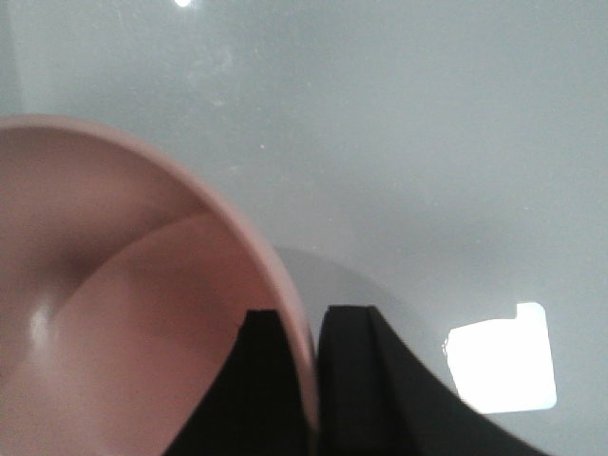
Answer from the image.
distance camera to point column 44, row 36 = 0.204 m
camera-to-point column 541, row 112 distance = 0.169 m
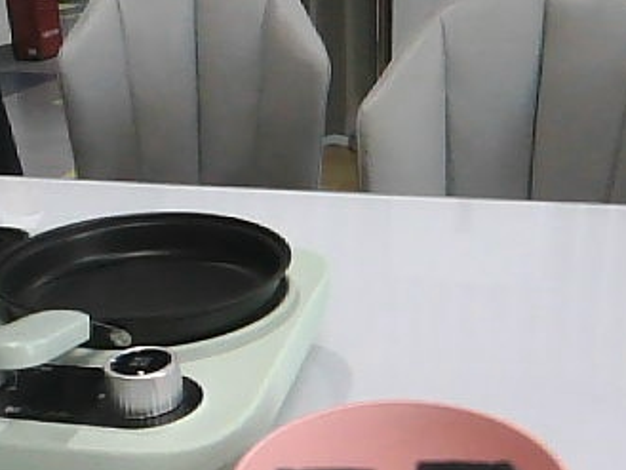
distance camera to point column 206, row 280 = 0.562 m
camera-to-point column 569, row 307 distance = 0.653 m
